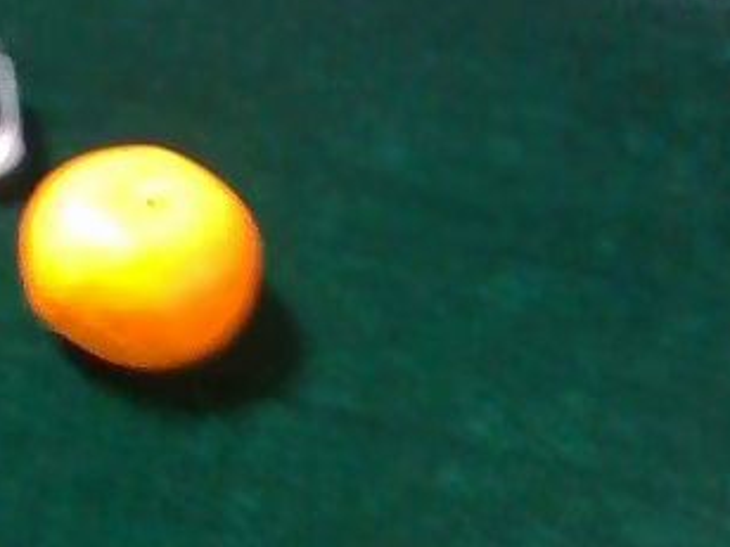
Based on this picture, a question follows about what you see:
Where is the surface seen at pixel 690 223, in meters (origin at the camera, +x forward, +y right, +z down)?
(0.560, 0.125, -0.019)

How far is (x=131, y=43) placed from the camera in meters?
0.59

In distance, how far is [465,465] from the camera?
46.6 centimetres

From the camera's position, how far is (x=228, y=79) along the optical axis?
58.7 centimetres

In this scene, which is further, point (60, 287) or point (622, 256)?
point (622, 256)

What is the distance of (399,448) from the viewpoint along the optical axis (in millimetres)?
467

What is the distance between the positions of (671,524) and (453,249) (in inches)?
5.25

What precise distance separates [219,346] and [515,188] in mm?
151

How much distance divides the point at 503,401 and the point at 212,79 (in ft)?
0.63

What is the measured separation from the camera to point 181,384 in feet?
1.56

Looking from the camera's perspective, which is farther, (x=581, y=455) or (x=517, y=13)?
(x=517, y=13)

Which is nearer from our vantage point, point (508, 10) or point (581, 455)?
point (581, 455)

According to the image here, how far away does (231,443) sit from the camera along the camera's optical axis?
46.0 cm

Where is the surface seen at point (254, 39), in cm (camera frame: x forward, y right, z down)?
(60.7, -4.7, -9.8)

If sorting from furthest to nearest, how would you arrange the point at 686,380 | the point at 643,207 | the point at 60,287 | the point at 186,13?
the point at 186,13 > the point at 643,207 > the point at 686,380 > the point at 60,287

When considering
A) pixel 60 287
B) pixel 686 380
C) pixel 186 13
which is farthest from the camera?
pixel 186 13

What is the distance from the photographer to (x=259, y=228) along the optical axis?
53.0 centimetres

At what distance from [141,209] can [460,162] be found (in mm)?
162

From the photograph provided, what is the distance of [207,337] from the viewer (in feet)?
1.51

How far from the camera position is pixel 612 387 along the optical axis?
497 millimetres

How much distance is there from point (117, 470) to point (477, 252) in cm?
16.5

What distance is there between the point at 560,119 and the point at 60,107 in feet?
0.66

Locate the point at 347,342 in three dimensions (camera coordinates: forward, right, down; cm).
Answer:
(49.6, -0.6, 2.4)
